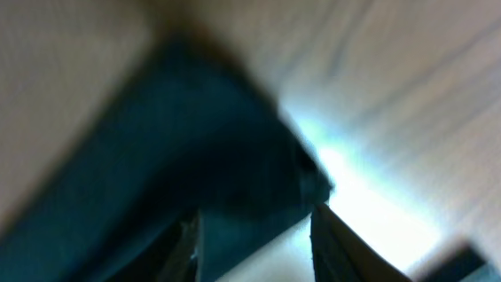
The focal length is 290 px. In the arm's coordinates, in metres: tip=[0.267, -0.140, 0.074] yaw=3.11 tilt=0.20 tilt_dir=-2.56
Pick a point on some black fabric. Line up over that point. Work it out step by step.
Black fabric: pixel (189, 149)
Spot straight below the gripper: (232, 134)
Error right in the image ≈ -0.026 m
Error up in the image ≈ -0.009 m
Image right, in the arm's axes = (cos(yaw), sin(yaw)) = (cos(3.11), sin(3.11)) = (-1.000, 0.032)
Image up, in the arm's axes = (-sin(yaw), cos(yaw)) = (-0.032, -1.000)
Move = error right · image right + error up · image up = -0.026 · (-1.000, 0.032) + (-0.009) · (-0.032, -1.000) = (0.026, 0.008) m
New position = tip + move = (0.267, -0.140) + (0.026, 0.008) = (0.293, -0.132) m
Distance to move = √(0.026² + 0.008²) = 0.027 m
Lined up already (within 0.02 m)? 0.027 ≥ 0.02, so no
